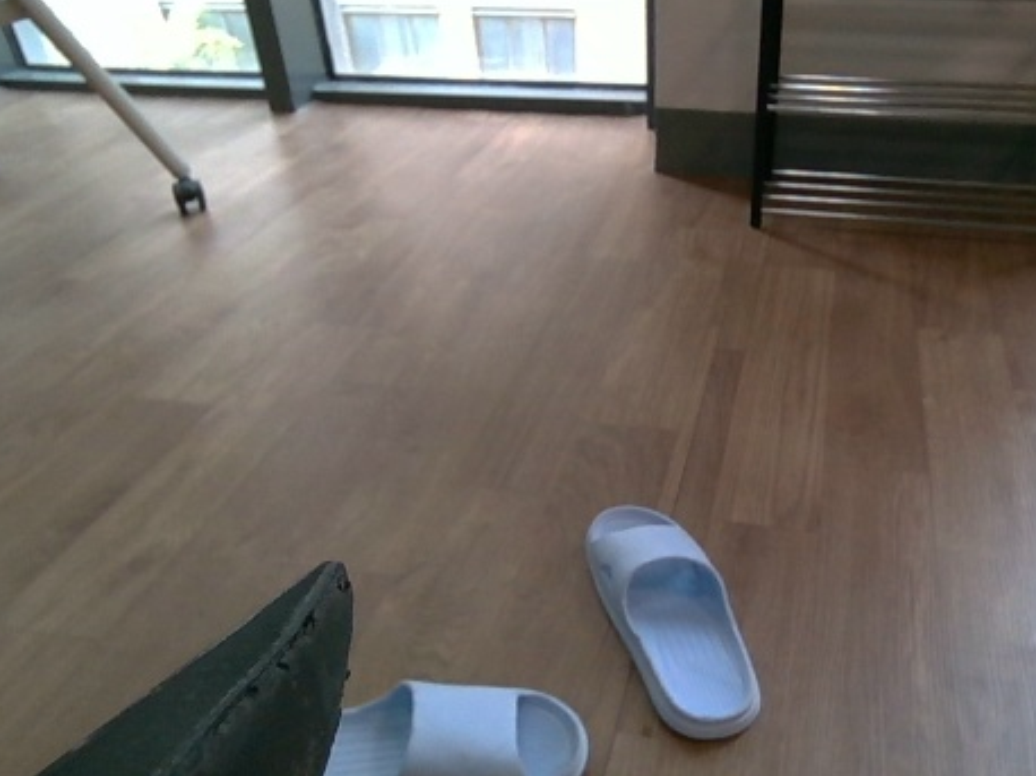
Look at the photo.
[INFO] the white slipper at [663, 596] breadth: 9.1 centimetres.
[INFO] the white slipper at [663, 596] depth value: 72.5 centimetres.
